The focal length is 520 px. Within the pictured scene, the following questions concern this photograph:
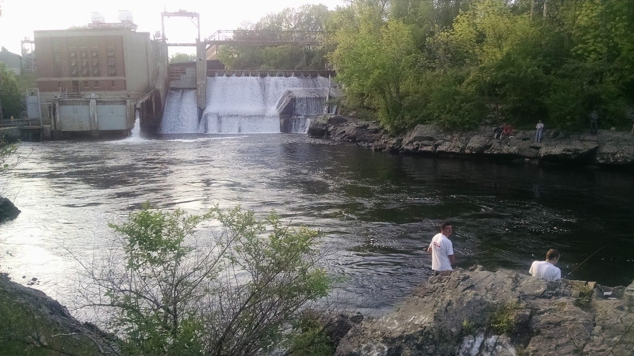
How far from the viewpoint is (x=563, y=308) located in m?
6.14

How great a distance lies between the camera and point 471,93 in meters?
31.2

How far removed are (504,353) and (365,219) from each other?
990 centimetres

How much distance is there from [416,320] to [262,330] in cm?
190

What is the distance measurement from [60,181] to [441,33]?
973 inches

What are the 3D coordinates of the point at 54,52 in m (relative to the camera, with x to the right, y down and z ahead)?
(-23.87, -11.45, 47.09)

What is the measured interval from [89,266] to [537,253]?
1002 cm

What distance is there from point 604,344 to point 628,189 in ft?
55.9

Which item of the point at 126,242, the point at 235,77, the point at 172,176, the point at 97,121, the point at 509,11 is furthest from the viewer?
the point at 235,77

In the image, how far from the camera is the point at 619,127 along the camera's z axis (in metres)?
26.8

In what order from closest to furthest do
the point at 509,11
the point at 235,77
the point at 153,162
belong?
the point at 153,162, the point at 509,11, the point at 235,77

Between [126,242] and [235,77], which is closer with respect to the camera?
[126,242]

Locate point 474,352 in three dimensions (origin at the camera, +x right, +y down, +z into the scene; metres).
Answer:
(1.77, 1.97, 5.83)

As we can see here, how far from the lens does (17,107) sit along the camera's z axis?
43906 millimetres

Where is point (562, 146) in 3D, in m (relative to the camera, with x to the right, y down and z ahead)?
(12.42, -1.62, 26.23)

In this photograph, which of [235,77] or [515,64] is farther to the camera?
[235,77]

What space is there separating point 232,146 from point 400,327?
97.6ft

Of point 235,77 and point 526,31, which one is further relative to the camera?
point 235,77

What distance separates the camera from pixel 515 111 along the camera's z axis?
30719mm

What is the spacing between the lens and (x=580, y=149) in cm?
2561

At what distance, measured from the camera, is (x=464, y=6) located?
42.2 meters

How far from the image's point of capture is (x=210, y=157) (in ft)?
96.5

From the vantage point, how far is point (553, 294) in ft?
21.7
